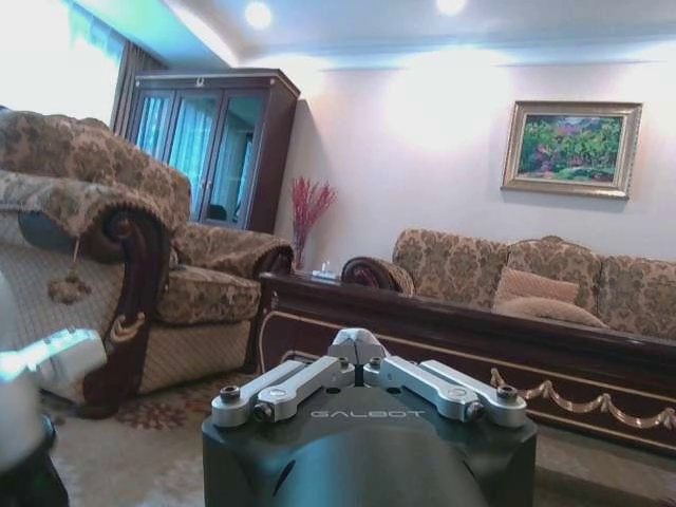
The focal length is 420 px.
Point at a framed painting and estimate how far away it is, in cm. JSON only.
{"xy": [574, 148], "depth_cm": 284.7}
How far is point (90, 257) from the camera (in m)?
1.10
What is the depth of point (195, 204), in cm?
347.1
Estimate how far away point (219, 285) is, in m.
1.54
